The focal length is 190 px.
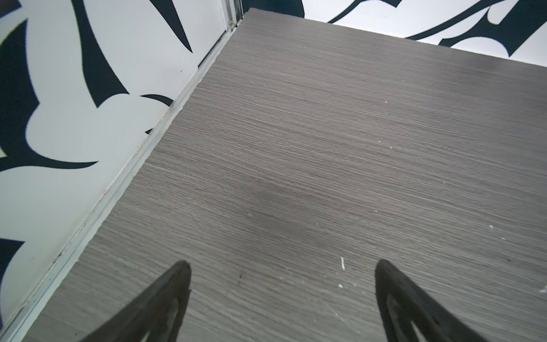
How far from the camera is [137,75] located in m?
0.269

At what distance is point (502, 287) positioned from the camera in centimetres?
17.5

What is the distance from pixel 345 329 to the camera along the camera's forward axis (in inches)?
6.36

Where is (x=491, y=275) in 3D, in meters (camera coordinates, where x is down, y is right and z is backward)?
(0.098, 0.200, -0.180)

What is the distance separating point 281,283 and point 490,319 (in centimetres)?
18.2

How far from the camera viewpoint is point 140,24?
0.260 metres

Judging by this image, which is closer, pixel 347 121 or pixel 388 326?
pixel 388 326

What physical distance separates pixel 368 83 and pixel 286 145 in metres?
0.171

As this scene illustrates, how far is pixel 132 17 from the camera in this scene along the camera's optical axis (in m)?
0.250

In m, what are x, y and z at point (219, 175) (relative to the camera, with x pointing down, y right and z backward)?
(0.013, -0.071, -0.228)

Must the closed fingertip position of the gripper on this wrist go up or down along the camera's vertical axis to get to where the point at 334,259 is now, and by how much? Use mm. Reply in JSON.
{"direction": "down", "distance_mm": 36}

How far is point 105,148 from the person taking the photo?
0.248 metres

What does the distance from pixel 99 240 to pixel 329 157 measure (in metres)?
0.263

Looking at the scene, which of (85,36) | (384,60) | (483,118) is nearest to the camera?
(85,36)

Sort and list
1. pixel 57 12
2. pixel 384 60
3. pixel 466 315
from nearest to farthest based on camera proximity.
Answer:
pixel 466 315, pixel 57 12, pixel 384 60

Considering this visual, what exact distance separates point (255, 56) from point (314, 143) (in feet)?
0.633

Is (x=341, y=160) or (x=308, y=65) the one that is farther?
(x=308, y=65)

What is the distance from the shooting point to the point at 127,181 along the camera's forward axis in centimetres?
22.7

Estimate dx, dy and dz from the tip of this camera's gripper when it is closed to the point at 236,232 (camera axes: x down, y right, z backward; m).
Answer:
(0.016, -0.044, -0.103)

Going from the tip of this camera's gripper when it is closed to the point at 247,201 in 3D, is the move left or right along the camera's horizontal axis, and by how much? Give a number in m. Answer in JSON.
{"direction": "left", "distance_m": 0.034}

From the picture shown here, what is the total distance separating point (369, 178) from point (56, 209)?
0.353 m

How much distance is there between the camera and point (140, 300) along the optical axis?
2.68 inches

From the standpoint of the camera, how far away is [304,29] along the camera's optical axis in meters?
0.374

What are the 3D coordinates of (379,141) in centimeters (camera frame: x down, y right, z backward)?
(-2.8, 13.0, -25.0)

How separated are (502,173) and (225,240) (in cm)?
33.0

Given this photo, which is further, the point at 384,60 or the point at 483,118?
the point at 384,60

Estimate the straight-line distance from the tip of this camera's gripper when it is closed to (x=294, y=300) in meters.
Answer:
0.101
